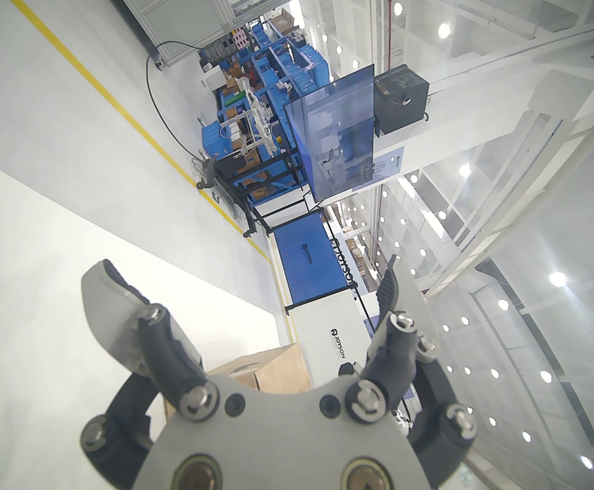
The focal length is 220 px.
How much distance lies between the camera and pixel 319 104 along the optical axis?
1904 millimetres

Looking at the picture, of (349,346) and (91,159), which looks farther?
(349,346)

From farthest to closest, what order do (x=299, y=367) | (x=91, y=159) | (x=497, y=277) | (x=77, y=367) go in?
1. (x=497, y=277)
2. (x=91, y=159)
3. (x=299, y=367)
4. (x=77, y=367)

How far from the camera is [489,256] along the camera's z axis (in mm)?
4510

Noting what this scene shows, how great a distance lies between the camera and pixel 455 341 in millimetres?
5891

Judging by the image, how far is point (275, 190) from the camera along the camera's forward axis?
338.3cm

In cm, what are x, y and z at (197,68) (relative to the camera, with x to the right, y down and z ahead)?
(-152.4, -319.7, 376.2)

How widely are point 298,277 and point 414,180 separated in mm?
4023

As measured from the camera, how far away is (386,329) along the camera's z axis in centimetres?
7.4

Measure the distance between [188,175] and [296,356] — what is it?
2041mm

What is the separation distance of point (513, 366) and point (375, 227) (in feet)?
14.076

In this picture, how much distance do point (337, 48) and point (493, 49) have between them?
3.389m

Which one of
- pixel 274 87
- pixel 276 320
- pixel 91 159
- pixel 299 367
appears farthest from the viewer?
pixel 274 87

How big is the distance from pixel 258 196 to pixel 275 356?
3165 mm

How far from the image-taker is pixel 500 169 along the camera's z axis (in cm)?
373.3

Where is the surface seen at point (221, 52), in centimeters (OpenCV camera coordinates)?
(-125.2, -393.6, 424.4)

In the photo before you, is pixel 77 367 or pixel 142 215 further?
pixel 142 215

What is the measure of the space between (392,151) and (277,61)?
2.724 m

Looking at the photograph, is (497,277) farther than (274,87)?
Yes

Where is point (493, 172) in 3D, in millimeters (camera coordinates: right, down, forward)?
(3869, -1411, 3842)

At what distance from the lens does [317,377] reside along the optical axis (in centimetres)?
289.4

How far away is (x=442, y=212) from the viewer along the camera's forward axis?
4.955m

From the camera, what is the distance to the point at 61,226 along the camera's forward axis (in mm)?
276
